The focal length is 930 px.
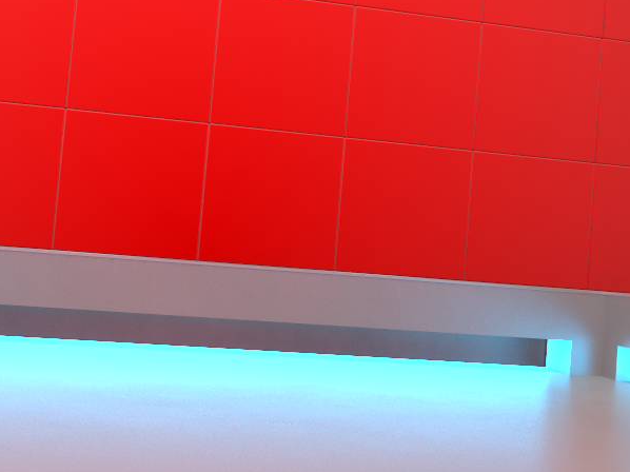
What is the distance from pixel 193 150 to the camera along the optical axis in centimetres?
341

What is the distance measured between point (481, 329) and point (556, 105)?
4.15 ft

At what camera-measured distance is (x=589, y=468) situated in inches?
53.0

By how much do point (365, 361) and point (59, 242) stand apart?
1.27 m

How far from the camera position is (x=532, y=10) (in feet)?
11.8

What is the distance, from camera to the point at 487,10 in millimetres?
3563

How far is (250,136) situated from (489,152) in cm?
92

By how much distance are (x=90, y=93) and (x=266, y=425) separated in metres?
2.13

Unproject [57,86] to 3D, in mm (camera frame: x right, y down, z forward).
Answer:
(-904, -526, 3355)

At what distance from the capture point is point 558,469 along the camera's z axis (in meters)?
1.33

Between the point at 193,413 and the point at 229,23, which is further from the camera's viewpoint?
the point at 229,23

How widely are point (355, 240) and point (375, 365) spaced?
920 mm

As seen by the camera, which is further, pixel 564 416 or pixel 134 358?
pixel 134 358

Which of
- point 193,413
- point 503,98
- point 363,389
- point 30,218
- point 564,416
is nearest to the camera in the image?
point 193,413

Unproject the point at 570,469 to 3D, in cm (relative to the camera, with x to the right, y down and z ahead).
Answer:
(37, 34, 133)

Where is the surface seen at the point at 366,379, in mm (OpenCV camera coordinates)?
(124, 346, 2257)

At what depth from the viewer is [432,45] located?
353 cm

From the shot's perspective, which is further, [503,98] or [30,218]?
[503,98]

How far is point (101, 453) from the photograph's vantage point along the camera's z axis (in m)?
1.25

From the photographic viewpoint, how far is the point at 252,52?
3443 mm

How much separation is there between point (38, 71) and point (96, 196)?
48 centimetres

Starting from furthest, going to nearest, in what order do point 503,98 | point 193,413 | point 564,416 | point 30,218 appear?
1. point 503,98
2. point 30,218
3. point 564,416
4. point 193,413

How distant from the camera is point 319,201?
3.46 m
